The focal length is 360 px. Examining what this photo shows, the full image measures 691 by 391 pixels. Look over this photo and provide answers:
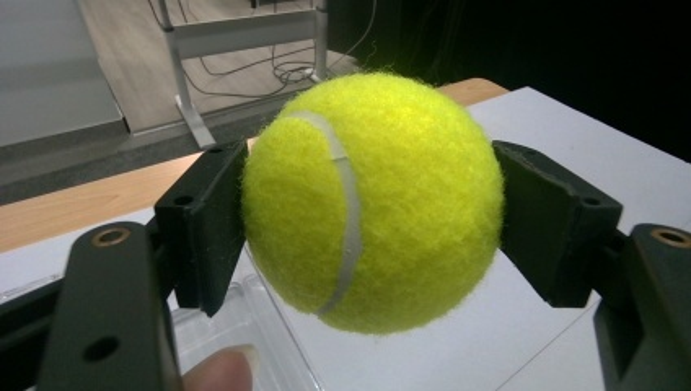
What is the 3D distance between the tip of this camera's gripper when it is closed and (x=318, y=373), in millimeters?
186

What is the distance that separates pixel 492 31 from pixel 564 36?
0.300 metres

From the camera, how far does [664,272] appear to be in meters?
0.061

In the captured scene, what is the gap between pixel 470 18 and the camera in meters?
1.493

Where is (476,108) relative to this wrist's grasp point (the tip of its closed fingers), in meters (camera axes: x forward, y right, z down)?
(0.456, 0.205, -0.135)

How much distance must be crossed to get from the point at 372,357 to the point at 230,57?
2.560 m

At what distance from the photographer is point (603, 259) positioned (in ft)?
0.252

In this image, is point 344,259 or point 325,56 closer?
point 344,259

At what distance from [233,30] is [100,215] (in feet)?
5.246

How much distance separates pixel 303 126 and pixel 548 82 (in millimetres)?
1520

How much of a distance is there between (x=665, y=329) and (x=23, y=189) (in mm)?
1818

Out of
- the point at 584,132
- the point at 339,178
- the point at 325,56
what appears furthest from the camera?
the point at 325,56

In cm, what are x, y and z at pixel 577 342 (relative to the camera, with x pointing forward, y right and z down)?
(27.4, 18.1, 11.5)

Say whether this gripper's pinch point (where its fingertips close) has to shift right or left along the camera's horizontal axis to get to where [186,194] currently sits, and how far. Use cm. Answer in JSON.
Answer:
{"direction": "left", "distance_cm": 4.0}

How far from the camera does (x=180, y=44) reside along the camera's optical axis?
1611 mm

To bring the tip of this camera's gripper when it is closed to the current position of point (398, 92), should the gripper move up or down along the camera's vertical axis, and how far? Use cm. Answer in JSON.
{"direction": "up", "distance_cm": 2.2}

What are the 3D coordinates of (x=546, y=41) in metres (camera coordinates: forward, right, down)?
(1.282, 0.734, -0.564)

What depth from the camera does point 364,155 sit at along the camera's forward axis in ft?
0.267

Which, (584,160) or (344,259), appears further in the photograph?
(584,160)

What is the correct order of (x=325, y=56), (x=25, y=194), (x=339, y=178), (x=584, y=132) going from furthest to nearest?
1. (x=325, y=56)
2. (x=25, y=194)
3. (x=584, y=132)
4. (x=339, y=178)

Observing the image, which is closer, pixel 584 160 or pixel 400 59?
pixel 584 160

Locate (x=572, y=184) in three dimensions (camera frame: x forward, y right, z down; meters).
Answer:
(0.081, 0.052, -0.003)

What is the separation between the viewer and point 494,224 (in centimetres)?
9.3

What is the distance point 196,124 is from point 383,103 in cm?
177.1

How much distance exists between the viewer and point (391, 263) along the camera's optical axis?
0.083 m

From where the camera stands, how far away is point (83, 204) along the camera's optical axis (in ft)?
1.261

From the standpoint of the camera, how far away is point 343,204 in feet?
0.267
